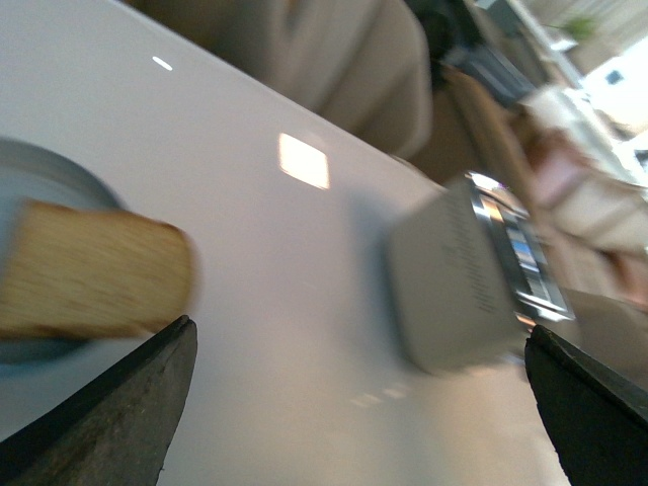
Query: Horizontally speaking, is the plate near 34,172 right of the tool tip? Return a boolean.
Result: False
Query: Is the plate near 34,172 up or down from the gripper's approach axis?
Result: Down.
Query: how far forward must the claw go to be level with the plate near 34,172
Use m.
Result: 0.243 metres.
